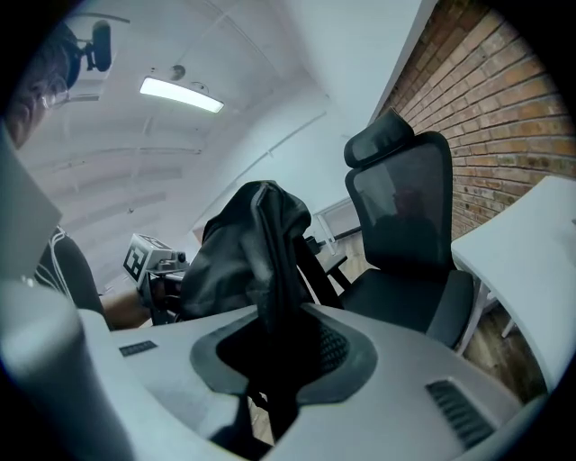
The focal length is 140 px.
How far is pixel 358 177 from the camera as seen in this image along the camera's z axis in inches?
24.87

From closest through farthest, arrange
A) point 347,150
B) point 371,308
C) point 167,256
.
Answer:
point 167,256 < point 371,308 < point 347,150

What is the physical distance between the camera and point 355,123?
1.42m

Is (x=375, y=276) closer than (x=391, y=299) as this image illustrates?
No

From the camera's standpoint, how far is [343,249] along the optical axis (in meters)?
2.08

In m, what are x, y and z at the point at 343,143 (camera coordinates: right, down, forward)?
(0.873, -1.413, 1.859)

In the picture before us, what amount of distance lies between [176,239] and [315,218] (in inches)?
159.70

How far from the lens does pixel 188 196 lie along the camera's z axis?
3316mm

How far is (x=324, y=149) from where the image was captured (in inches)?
78.41

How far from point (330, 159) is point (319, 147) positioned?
278 mm

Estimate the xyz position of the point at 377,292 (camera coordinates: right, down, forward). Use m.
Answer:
(0.430, 0.290, 0.558)

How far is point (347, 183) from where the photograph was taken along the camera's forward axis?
706mm

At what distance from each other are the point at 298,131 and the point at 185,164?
121.07 inches

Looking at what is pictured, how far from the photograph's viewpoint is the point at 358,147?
53.3cm

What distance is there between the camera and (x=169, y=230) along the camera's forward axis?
329.8cm

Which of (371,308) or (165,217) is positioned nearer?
(371,308)

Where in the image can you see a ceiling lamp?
(179, 93)

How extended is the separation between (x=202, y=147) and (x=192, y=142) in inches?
12.51
